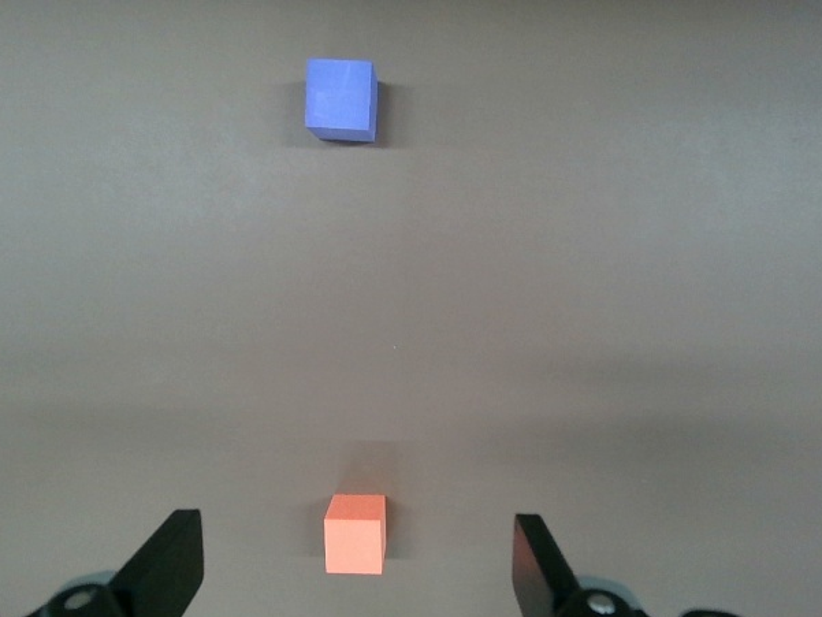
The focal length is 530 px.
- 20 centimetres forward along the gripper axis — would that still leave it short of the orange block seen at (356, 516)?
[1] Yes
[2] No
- 1
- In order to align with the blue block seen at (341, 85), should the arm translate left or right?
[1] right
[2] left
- 2
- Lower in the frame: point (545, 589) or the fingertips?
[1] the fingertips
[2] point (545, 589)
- 2
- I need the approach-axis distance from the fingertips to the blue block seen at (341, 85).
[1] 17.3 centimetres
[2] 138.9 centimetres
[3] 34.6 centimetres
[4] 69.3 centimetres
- 3
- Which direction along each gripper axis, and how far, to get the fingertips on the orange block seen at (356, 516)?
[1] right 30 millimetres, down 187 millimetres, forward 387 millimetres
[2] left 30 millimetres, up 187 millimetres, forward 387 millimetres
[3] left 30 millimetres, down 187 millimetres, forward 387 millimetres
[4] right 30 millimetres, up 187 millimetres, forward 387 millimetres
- 3
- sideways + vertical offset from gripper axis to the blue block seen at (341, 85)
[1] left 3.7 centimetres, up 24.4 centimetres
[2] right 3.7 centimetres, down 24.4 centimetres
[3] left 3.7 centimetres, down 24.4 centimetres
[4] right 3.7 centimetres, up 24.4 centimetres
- 1
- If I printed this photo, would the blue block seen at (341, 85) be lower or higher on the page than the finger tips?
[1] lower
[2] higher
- 2
